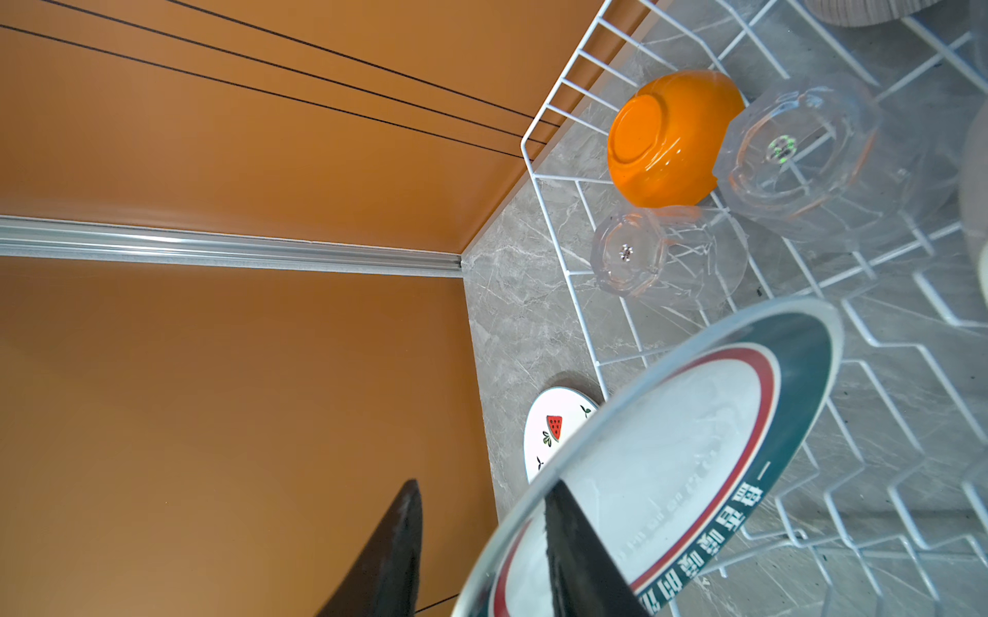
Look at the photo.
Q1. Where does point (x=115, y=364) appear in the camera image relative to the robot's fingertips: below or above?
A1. above

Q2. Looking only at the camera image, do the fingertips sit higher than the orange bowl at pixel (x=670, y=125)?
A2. no

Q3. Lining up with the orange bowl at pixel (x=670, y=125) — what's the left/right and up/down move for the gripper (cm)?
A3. 15.1 right and 8.0 up

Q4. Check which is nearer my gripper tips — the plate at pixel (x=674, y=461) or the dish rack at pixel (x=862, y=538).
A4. plate

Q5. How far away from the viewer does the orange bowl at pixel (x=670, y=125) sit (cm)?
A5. 27.1

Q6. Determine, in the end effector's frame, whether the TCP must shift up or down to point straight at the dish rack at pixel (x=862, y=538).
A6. down

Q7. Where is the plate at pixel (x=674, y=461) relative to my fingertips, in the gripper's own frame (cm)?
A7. 8.3 right, 3.6 down and 4.0 forward

